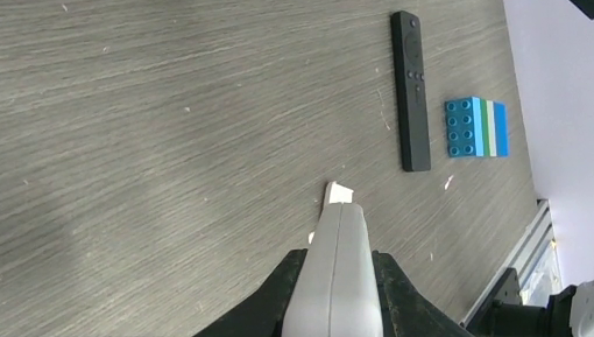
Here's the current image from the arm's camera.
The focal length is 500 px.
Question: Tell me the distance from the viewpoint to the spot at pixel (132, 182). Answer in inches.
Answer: 10.7

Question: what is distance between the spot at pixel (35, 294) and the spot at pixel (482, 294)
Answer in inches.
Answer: 19.8

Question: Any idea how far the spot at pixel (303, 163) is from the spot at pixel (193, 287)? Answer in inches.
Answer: 4.8

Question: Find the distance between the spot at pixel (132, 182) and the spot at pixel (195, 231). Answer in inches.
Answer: 1.8

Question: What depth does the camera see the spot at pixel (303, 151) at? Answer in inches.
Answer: 14.6

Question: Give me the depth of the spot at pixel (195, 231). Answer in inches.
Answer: 11.6

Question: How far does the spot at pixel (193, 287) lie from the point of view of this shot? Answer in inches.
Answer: 11.5

